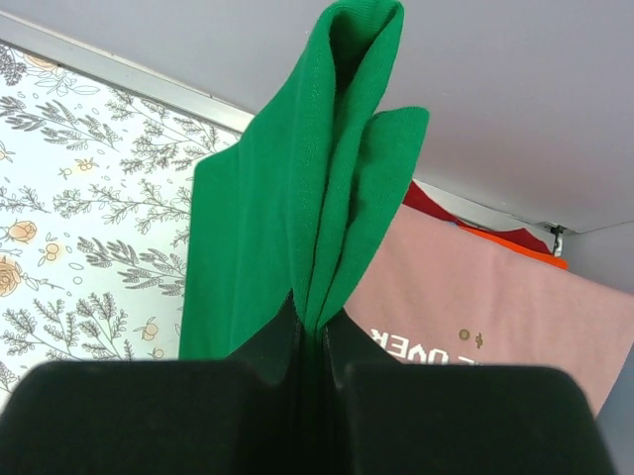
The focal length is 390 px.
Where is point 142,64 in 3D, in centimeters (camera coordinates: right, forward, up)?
(-16.2, 35.6, 16.4)

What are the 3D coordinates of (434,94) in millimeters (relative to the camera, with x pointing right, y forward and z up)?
(84, 279, 106)

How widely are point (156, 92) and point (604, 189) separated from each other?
15.71 inches

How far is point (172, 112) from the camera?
0.34m

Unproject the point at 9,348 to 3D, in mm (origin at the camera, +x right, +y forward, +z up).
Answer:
(-231, 289, -80)

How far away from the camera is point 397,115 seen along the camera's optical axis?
11.4 cm

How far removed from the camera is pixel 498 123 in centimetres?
28.7

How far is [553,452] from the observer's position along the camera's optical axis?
29mm

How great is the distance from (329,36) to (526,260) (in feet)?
0.81

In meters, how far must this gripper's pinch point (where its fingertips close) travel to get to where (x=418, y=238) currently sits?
0.15

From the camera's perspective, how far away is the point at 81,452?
30 millimetres

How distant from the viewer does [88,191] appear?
319mm

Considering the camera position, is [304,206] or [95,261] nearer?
[304,206]

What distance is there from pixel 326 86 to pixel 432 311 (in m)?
0.20

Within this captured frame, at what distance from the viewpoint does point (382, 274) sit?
0.27 metres

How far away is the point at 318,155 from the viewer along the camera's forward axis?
106 mm

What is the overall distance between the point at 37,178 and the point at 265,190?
25.3cm

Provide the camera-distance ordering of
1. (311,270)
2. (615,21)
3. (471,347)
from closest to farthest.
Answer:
(311,270)
(615,21)
(471,347)

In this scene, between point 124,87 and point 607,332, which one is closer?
point 607,332

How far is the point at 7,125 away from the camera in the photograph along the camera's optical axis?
0.31 metres

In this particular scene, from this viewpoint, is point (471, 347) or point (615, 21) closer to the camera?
point (615, 21)

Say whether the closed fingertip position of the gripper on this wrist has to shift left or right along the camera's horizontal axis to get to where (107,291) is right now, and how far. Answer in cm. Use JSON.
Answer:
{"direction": "left", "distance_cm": 16.7}

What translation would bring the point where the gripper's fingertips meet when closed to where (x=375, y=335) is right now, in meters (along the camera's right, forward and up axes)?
(0.040, 0.110, -0.043)

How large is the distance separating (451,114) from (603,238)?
0.757 feet

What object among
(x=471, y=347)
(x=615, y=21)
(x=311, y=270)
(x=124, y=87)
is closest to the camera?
(x=311, y=270)

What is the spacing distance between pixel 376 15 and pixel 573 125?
21.6cm

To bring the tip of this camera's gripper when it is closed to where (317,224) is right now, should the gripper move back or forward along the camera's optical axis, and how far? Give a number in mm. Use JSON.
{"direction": "back", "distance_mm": 47}
